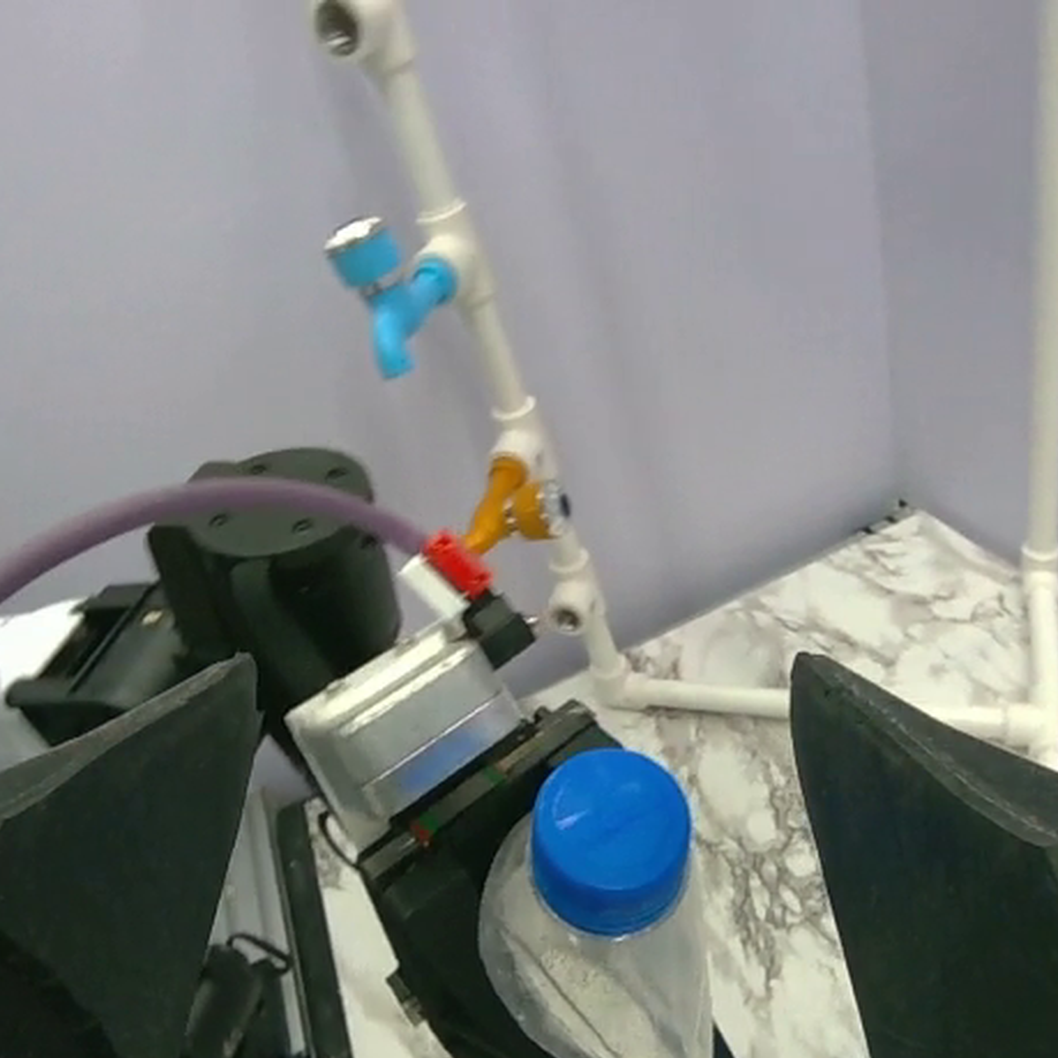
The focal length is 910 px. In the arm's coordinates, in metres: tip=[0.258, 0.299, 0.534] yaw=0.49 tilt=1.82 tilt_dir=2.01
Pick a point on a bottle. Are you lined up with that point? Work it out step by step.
Bottle: at (591, 943)
Going straight down, the gripper lands at: (565, 806)
Gap right in the picture ≈ -0.003 m
Gap up in the picture ≈ -0.008 m
Picture right, in the arm's axes = (cos(yaw), sin(yaw)) = (cos(0.49), sin(0.49)) = (0.882, 0.471)
Picture up, in the arm's axes = (-sin(yaw), cos(yaw)) = (-0.471, 0.882)
Move = gap right * picture right + gap up * picture up = -0.003 * (0.882, 0.471) + (-0.008) * (-0.471, 0.882) = (0.001, -0.008) m
New position = tip + move = (0.258, 0.299) + (0.001, -0.008) = (0.259, 0.291) m
Distance to move = sqrt(0.001^2 + (-0.008)^2) = 0.008 m
Lined up (within 0.02 m)? 0.008 < 0.02, so yes
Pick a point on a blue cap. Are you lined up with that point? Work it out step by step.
Blue cap: at (611, 817)
Going straight down, the gripper lands at: (565, 806)
Gap right in the picture ≈ 0.008 m
Gap up in the picture ≈ -0.002 m
Picture right, in the arm's axes = (cos(yaw), sin(yaw)) = (cos(0.49), sin(0.49)) = (0.882, 0.471)
Picture up, in the arm's axes = (-sin(yaw), cos(yaw)) = (-0.471, 0.882)
Move = gap right * picture right + gap up * picture up = 0.008 * (0.882, 0.471) + (-0.002) * (-0.471, 0.882) = (0.008, 0.002) m
New position = tip + move = (0.258, 0.299) + (0.008, 0.002) = (0.266, 0.301) m
Distance to move = sqrt(0.008^2 + 0.002^2) = 0.008 m
Lined up (within 0.02 m)? 0.008 < 0.02, so yes
